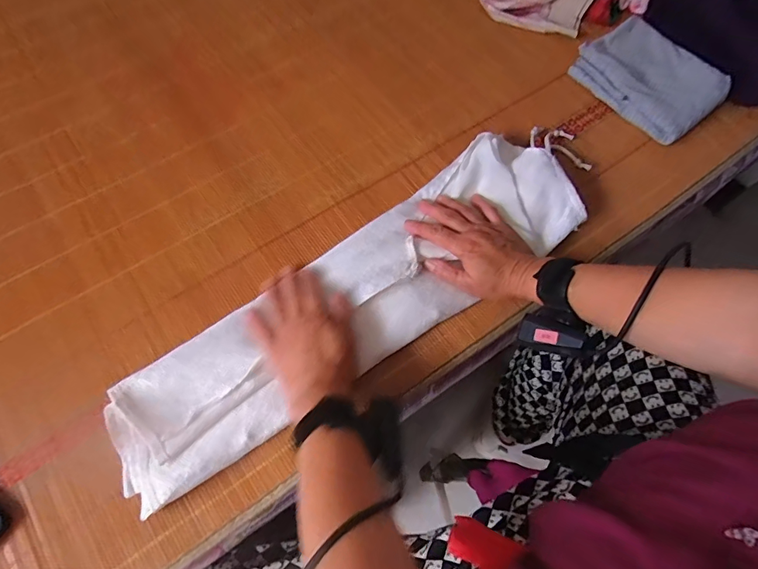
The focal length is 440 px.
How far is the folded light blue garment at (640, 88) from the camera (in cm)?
62.7
